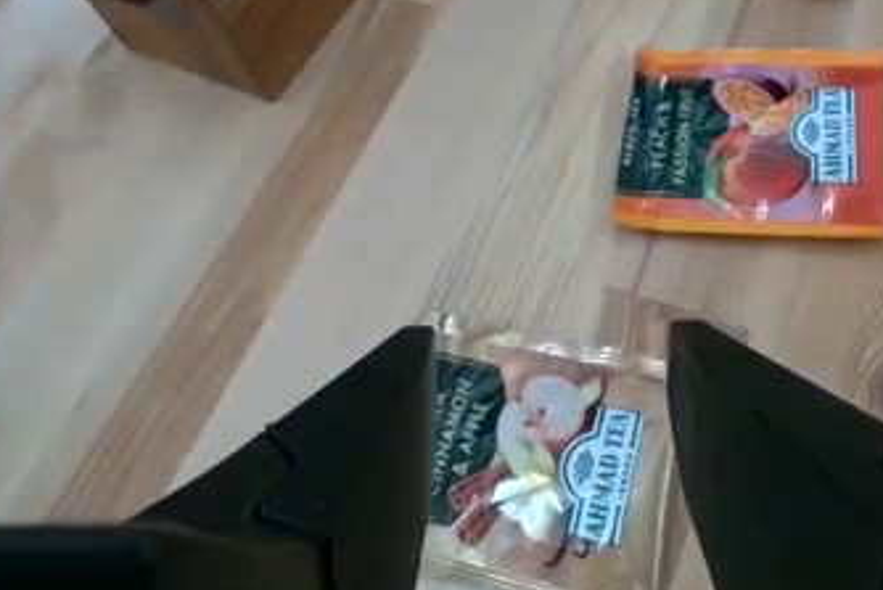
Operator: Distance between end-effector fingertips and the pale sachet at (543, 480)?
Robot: Something like 4.2 inches.
